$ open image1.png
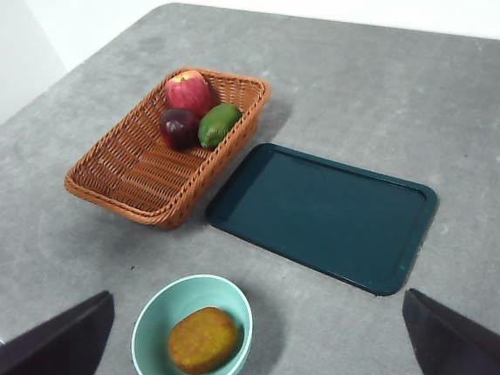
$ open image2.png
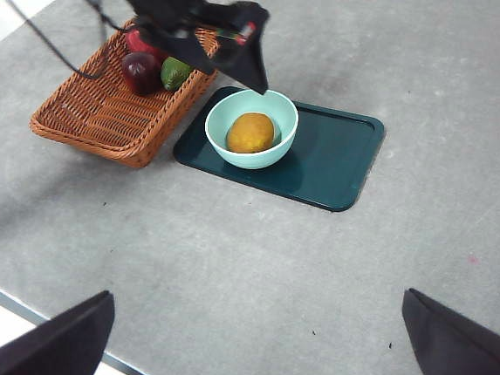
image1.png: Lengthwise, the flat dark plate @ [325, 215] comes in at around 10.6 inches.
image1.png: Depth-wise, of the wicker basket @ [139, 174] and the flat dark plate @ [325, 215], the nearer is the flat dark plate.
